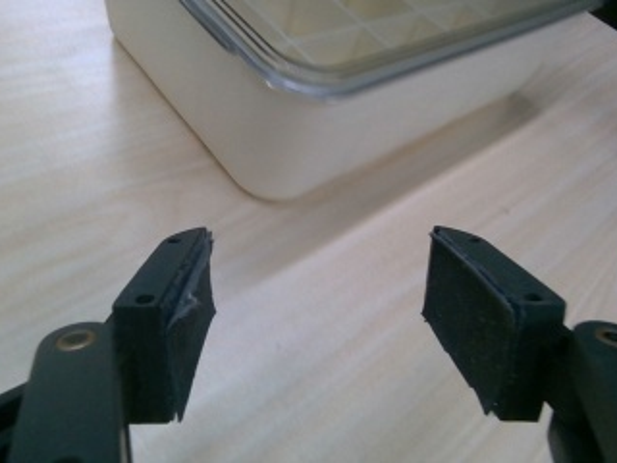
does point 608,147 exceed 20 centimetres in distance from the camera yes
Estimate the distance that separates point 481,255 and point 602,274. 22.4 centimetres
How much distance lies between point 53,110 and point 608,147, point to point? 40.2 centimetres
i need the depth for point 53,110 21.8 centimetres
